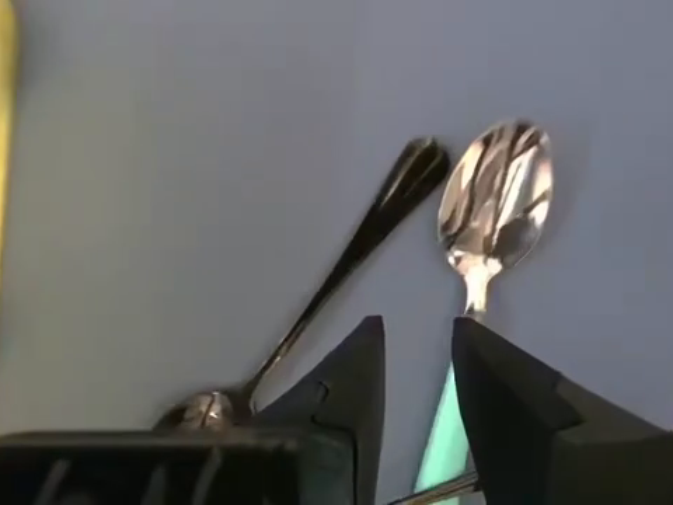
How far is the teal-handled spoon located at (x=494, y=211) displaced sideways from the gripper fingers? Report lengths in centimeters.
Right 3.2cm

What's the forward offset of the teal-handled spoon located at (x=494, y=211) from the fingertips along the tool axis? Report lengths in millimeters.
66mm

